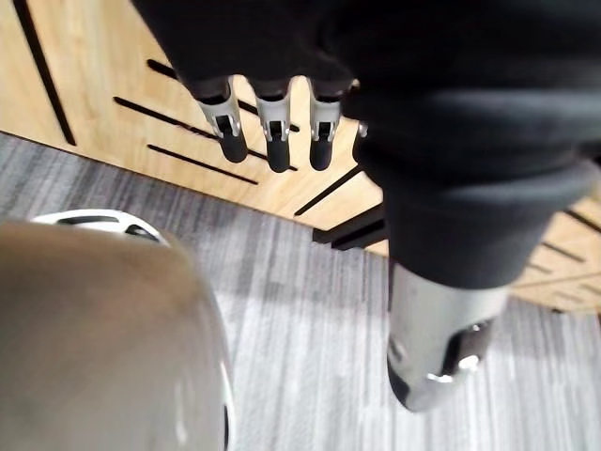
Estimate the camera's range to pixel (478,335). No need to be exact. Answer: 3 in.
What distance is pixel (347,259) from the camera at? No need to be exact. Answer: 34 in.
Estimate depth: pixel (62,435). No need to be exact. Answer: 3 in.
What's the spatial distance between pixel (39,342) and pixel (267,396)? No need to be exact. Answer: 27 in.
